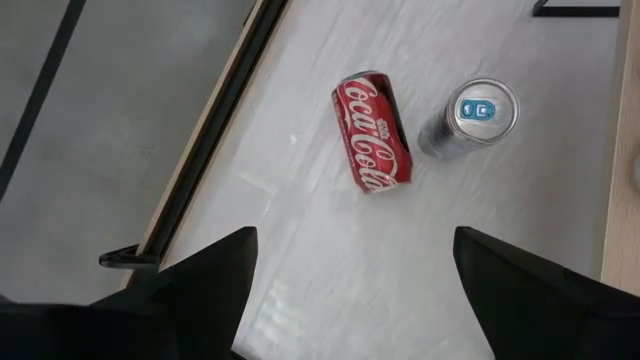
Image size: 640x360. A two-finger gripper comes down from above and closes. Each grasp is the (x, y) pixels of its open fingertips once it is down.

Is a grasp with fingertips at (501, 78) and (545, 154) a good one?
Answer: No

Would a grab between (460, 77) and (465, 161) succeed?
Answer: Yes

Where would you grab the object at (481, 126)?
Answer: [[446, 83], [494, 155]]

